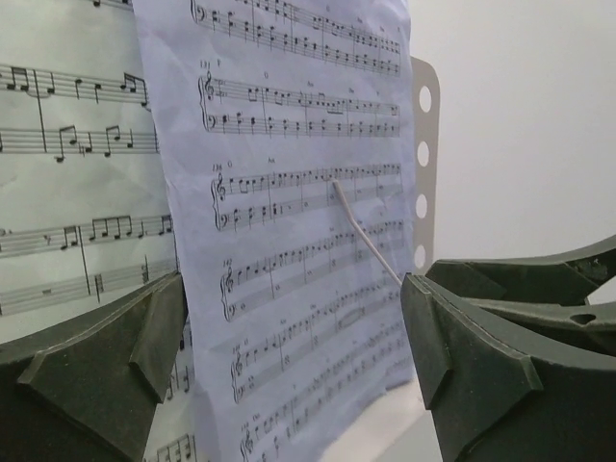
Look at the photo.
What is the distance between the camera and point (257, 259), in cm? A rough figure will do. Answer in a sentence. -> The camera is separated from point (257, 259) by 19 cm.
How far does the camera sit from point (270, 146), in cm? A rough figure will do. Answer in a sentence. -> From the viewpoint of this photo, point (270, 146) is 19 cm away.
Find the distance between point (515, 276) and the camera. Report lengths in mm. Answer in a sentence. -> Point (515, 276) lies at roughly 228 mm from the camera.
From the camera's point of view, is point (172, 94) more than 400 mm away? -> No.
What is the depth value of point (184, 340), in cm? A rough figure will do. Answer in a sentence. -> From the lens, point (184, 340) is about 17 cm away.
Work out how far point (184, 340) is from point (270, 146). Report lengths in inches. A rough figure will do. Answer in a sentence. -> From point (184, 340) to point (270, 146) it is 4 in.
